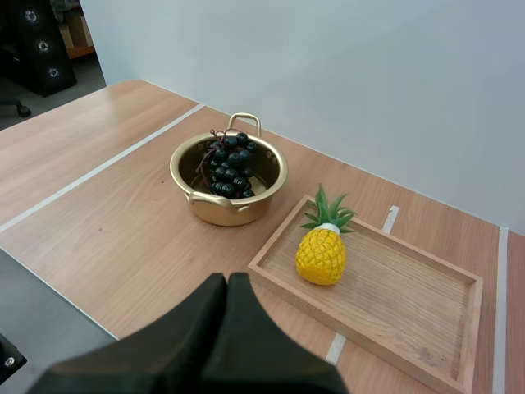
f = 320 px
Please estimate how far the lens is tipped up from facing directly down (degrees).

46

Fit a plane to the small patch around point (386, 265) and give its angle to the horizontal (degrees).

1

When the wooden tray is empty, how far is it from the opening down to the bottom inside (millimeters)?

16

